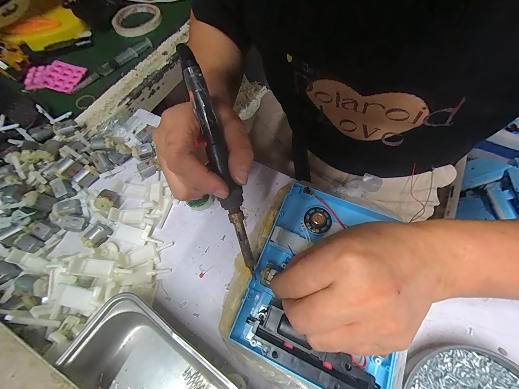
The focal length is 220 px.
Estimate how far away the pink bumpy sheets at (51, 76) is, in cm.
38.0
